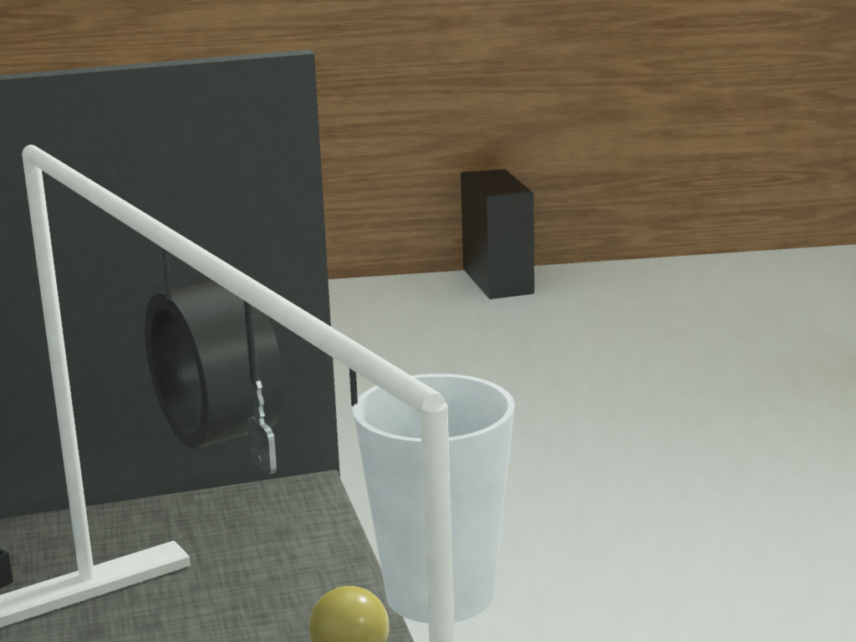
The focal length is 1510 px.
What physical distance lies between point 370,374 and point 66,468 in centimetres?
53.8

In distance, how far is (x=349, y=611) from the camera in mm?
1044

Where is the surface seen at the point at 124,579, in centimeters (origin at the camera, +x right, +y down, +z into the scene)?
(-23.7, 20.2, 117.6)

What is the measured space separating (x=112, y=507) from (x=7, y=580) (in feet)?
0.449

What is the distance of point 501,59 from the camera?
367.8cm

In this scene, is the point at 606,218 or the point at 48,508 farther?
the point at 606,218

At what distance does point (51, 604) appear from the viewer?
1148mm

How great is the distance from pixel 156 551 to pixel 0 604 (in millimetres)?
129

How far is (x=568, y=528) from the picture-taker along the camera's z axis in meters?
2.602

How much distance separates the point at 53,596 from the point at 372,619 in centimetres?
26.7

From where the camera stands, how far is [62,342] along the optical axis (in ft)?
3.611

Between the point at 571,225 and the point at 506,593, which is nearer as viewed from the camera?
the point at 506,593

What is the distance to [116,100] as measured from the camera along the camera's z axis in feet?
4.069

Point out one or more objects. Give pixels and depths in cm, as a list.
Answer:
- key (261, 435): 80.3 cm

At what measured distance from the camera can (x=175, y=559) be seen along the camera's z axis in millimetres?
1197

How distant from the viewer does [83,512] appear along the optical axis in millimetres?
1150

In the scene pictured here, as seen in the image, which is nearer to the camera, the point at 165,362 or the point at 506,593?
the point at 165,362

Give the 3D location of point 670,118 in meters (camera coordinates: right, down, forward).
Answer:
(0.607, -0.508, 3.777)
